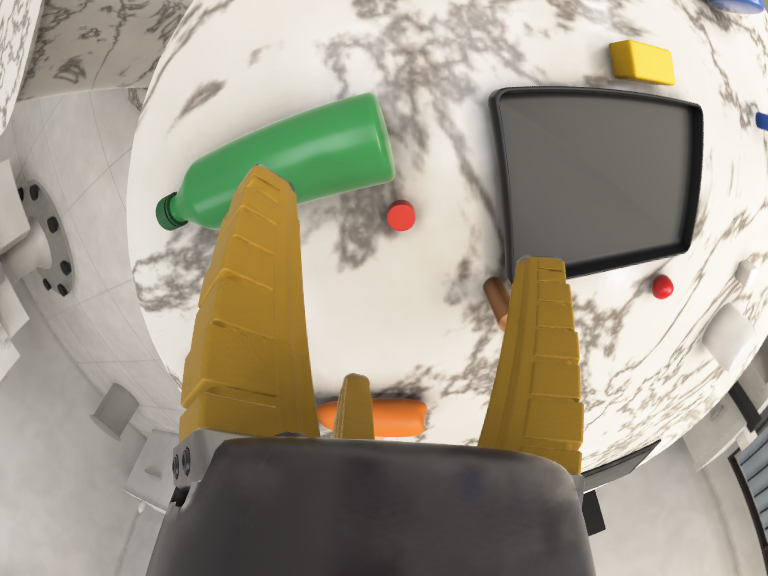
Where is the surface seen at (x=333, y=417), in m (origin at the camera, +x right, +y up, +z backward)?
(-0.056, -0.144, -0.301)

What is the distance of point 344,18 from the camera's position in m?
0.133

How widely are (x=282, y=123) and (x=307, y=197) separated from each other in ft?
0.152

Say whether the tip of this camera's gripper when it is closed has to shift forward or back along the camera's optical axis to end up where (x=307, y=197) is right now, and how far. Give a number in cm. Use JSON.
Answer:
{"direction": "forward", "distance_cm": 2.5}

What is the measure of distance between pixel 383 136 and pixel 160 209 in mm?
172

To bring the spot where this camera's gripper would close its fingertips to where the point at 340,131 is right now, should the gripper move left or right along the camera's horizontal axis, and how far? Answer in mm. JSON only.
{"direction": "left", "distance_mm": 24}

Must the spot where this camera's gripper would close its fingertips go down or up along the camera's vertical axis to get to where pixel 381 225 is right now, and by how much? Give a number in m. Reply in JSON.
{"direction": "up", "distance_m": 0.048}

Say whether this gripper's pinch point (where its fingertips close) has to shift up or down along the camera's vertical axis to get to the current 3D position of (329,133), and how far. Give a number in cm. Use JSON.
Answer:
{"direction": "up", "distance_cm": 7.9}

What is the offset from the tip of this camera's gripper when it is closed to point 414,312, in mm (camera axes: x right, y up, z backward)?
(24, -20, -121)

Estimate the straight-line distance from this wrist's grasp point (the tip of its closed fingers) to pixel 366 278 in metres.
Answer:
0.106

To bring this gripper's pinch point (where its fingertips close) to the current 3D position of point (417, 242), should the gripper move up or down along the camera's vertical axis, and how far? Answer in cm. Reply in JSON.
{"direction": "up", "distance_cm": 3.6}

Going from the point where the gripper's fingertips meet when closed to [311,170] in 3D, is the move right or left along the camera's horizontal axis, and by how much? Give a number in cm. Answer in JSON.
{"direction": "left", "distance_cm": 4.0}

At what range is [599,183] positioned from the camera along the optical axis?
7.06 inches

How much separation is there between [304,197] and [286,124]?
0.145ft

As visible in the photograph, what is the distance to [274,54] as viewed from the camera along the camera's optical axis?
0.480 ft

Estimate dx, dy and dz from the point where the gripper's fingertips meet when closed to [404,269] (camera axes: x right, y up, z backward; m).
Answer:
(0.014, 0.016, -0.099)

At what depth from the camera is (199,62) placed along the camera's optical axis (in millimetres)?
143

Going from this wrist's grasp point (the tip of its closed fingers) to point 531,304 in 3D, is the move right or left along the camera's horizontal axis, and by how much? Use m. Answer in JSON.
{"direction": "right", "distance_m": 0.048}

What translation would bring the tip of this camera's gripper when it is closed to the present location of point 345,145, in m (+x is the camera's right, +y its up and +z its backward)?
(-0.022, 0.073, 0.002)

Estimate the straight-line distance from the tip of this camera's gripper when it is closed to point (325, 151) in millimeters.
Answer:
78
